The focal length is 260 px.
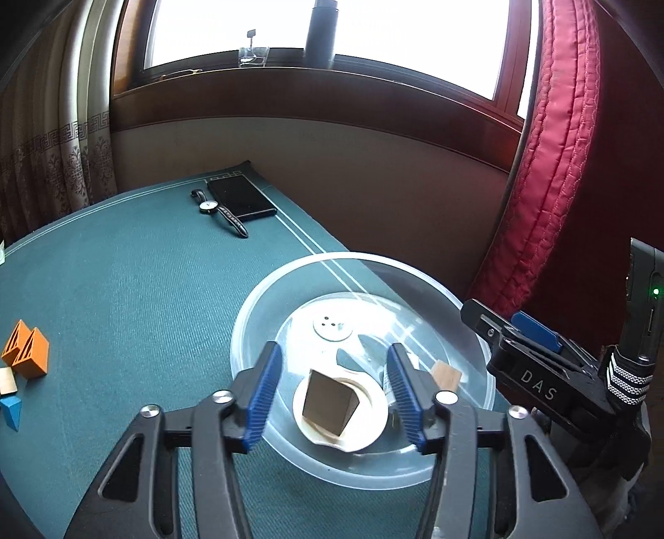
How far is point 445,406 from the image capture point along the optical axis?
69 millimetres

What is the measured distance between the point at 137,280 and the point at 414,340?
312mm

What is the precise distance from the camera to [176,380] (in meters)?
0.167

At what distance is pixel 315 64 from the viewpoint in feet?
1.266

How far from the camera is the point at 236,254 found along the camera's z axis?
292 mm

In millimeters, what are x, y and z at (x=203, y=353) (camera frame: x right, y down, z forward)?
(-110, 62, 192)

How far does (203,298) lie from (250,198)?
0.703 ft

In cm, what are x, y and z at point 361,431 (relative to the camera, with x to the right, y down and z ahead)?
(2.0, 10.1, 14.8)

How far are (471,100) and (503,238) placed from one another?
36.0cm

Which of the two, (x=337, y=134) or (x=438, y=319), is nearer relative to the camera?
(x=438, y=319)

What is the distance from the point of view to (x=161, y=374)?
0.547 ft

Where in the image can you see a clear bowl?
[266, 299]

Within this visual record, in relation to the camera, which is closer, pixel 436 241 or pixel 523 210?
pixel 523 210

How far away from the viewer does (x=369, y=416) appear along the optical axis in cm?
15.9

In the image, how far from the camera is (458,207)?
1.731 feet

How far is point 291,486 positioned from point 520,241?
1.641ft

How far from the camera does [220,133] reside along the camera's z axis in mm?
457

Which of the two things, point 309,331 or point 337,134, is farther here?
point 337,134
